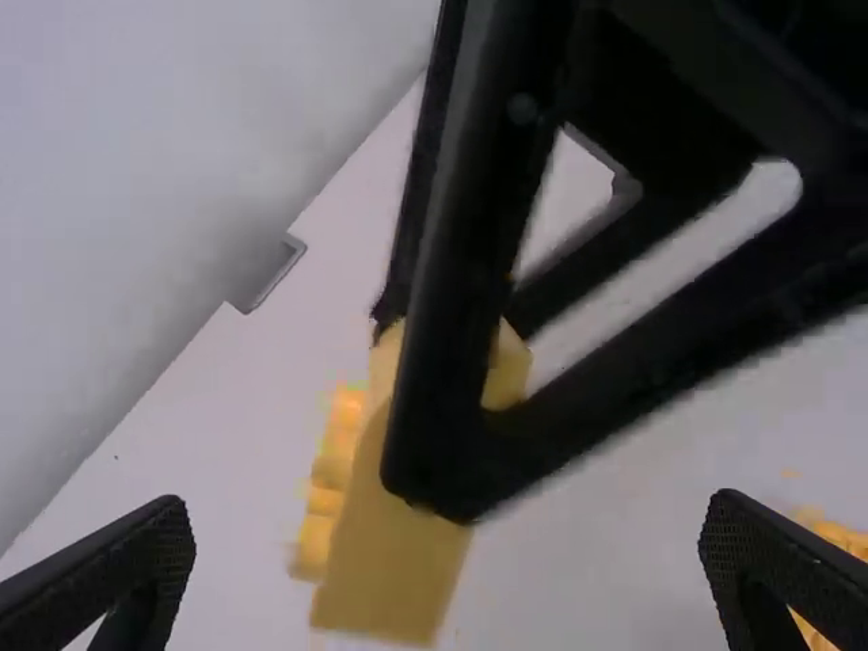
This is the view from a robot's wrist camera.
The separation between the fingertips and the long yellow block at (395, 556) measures 15 millimetres.
